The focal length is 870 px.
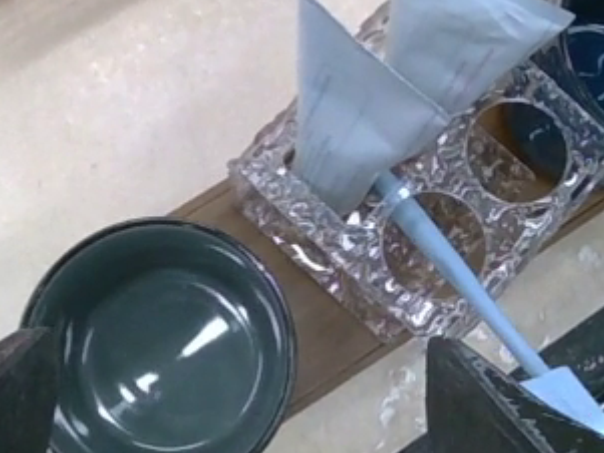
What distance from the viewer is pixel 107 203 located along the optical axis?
39.8 centimetres

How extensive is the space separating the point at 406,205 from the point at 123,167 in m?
0.161

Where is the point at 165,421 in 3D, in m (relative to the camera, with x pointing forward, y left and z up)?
(0.351, 0.056, -0.079)

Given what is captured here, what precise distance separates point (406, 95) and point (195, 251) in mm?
110

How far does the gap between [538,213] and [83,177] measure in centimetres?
20.8

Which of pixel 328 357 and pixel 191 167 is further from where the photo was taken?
pixel 191 167

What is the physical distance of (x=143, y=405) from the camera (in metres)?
0.352

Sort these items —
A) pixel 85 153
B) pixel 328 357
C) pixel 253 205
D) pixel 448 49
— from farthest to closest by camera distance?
pixel 85 153 > pixel 328 357 > pixel 253 205 > pixel 448 49

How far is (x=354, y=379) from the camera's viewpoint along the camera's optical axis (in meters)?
0.397

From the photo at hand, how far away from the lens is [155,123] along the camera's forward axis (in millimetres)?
405

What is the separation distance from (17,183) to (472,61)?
9.10 inches

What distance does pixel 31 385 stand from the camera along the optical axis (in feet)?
0.426

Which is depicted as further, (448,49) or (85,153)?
(85,153)

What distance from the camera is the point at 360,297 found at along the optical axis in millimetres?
307

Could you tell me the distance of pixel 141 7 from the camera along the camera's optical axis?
41.3 centimetres

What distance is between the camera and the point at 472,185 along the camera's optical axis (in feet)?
0.979

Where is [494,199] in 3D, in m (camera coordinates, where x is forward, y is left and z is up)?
(0.299, -0.066, 0.009)

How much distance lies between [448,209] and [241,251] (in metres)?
0.076

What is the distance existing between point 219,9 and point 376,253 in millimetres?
179

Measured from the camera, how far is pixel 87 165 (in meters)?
0.399

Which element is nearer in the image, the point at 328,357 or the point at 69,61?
the point at 328,357

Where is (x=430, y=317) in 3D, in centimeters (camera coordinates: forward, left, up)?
(30.2, -4.4, -3.1)

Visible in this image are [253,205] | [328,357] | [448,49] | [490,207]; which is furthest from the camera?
[328,357]
